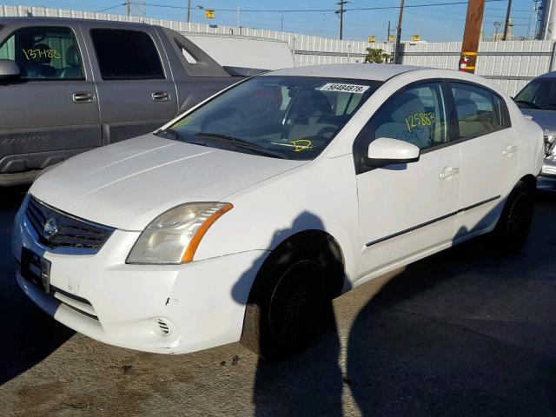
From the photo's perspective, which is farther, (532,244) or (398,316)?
(532,244)

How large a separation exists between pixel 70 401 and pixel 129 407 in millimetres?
291

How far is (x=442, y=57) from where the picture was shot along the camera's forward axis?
70.6 ft

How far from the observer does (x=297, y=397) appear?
268 cm

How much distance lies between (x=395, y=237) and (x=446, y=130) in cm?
94

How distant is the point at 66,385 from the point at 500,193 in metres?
3.37

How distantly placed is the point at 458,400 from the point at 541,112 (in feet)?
19.2

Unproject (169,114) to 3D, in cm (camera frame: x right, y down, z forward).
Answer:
(-119, -103, 602)

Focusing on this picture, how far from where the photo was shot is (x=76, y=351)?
120 inches

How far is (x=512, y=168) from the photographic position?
4371 mm

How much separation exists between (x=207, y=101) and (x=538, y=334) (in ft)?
9.19

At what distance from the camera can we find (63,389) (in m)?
2.70

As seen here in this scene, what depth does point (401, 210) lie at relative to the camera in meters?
3.37

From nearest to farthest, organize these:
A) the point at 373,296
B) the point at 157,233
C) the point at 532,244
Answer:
1. the point at 157,233
2. the point at 373,296
3. the point at 532,244

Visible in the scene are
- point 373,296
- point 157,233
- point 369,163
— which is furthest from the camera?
point 373,296

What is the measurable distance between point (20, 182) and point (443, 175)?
3.86m

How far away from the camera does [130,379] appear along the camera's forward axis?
2.81 m

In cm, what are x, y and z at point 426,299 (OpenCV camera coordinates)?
(105, 64, 388)

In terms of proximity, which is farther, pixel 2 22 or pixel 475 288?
pixel 2 22

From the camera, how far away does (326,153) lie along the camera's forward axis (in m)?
3.05

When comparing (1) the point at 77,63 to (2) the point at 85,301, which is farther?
(1) the point at 77,63

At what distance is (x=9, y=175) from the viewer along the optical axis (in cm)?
511

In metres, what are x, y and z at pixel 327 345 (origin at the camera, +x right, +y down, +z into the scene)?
(0.29, 0.79, 3.18)
